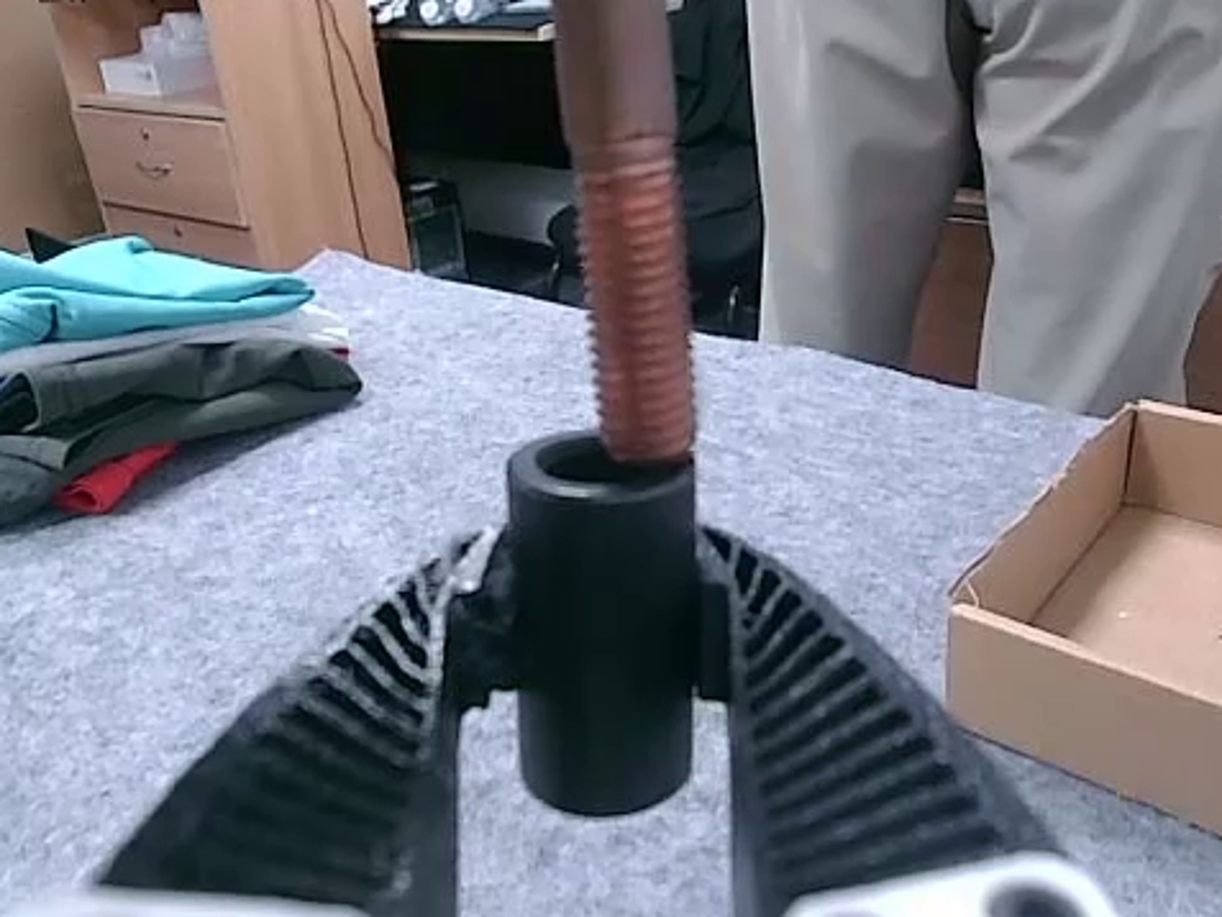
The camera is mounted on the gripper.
The width across the black sleeve works out to 0.8 in.
Along the camera's viewing axis, the black sleeve is 4.5 in out.
The object referred to as the black sleeve is roughly 1.6 in long.
